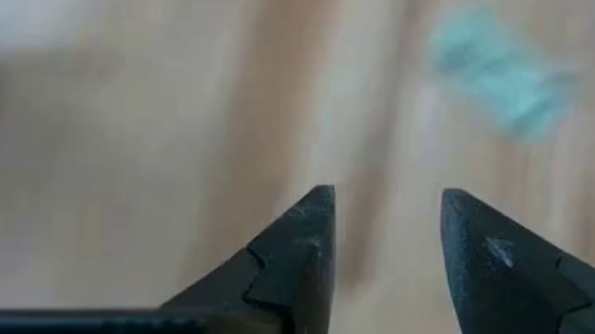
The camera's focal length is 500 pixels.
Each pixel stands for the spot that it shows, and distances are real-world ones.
What's the straight distance from the point at x=51, y=91 over to the point at x=241, y=75? Around 9.3 cm, point to point.
Please tell me the depth of the point at x=200, y=137 as seen from the camera. Estimated at 24.3 cm.
Could you check if the point at x=241, y=75 is closer to the camera than 53 cm? Reply YES or NO. YES.
Depth of the point at x=106, y=187 from the viewer? The depth is 24.2 cm.
